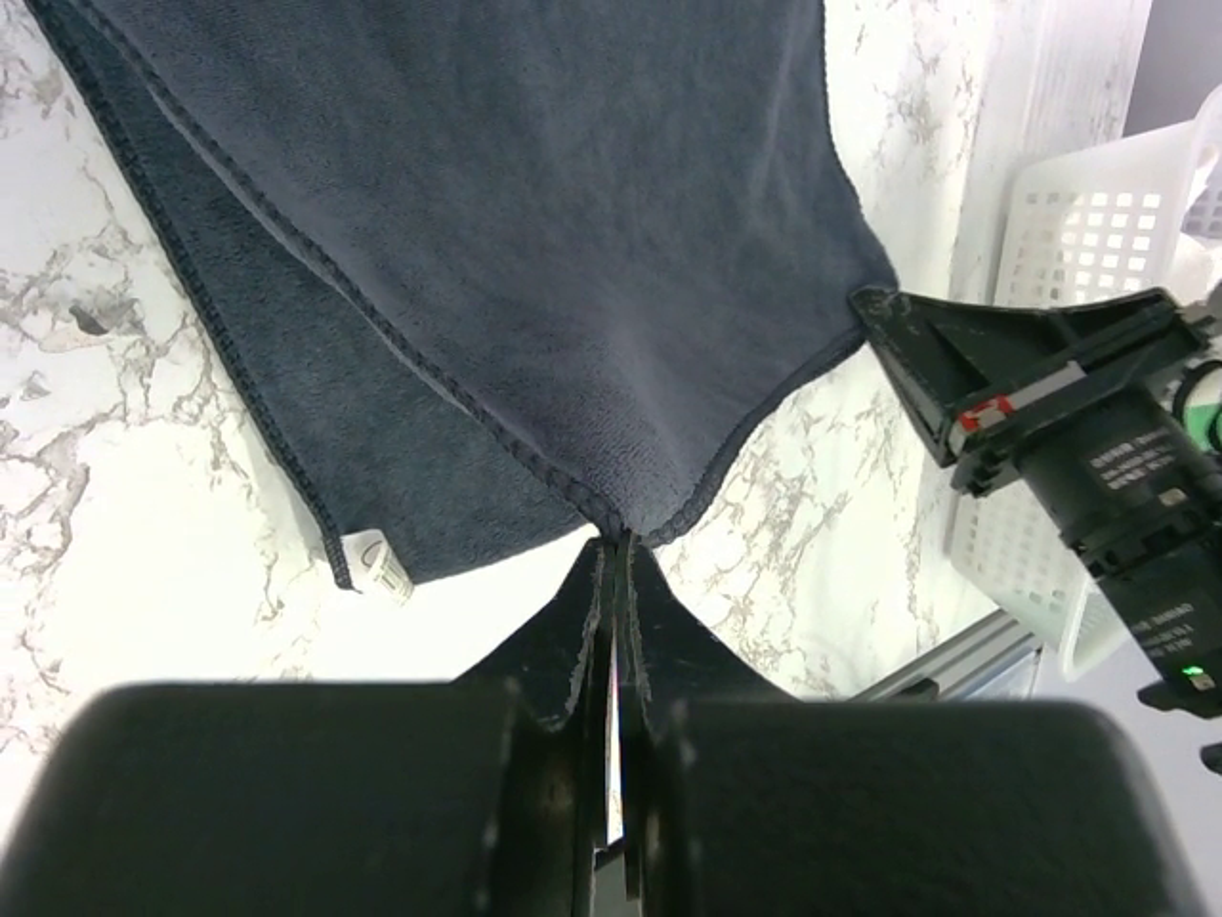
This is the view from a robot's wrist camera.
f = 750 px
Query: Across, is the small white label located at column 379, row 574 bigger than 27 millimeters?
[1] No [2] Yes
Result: 1
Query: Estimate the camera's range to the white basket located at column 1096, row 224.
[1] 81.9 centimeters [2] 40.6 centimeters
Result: 2
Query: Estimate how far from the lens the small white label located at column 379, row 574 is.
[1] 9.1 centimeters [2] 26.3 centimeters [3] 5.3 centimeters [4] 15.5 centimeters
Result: 2
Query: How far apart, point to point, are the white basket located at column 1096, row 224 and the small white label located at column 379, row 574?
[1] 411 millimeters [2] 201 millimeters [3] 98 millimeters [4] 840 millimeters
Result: 1
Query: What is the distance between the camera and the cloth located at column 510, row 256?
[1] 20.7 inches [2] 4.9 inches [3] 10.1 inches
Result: 3
